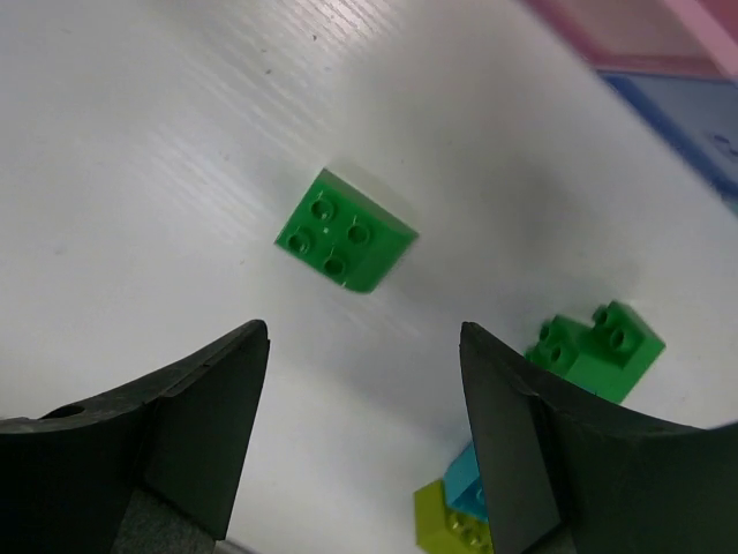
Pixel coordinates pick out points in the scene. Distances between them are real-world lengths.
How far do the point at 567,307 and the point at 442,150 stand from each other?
0.091 metres

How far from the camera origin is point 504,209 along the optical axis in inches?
7.26

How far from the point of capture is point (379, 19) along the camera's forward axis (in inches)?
6.15

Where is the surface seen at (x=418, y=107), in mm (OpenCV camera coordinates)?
(14, -62, 168)

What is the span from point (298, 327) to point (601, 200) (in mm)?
142

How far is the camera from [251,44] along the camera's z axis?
0.527ft

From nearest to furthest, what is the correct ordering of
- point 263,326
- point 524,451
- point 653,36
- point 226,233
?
point 524,451, point 653,36, point 263,326, point 226,233

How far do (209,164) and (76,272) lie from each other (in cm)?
8.5

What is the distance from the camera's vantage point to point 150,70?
0.165 meters

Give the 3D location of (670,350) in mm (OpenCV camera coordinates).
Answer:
(137, 36, 211)

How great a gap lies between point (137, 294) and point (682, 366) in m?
0.259

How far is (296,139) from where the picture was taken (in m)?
0.175

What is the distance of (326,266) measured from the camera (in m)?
0.174

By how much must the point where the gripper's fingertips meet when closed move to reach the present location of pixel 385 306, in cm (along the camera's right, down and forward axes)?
(0.9, -0.4, 5.6)

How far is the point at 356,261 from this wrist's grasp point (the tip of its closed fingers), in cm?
3.6

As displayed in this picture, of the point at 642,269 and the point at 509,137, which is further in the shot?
the point at 642,269

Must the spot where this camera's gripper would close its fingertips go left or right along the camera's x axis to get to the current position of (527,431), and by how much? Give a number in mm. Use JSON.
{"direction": "right", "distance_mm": 32}

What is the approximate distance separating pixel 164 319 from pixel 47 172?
77 mm

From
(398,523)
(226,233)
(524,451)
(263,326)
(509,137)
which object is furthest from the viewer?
(398,523)

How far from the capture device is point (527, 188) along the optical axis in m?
0.180

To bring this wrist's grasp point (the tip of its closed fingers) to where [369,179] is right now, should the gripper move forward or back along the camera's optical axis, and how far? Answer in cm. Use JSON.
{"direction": "forward", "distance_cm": 3.2}

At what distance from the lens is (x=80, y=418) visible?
0.071 meters

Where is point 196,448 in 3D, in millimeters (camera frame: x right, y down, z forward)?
(-38, 36, 93)

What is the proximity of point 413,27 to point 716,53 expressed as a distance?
0.315 ft

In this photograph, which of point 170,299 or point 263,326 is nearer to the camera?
point 263,326

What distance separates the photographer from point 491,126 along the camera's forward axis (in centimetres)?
17.1

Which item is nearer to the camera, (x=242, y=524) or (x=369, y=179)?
(x=369, y=179)
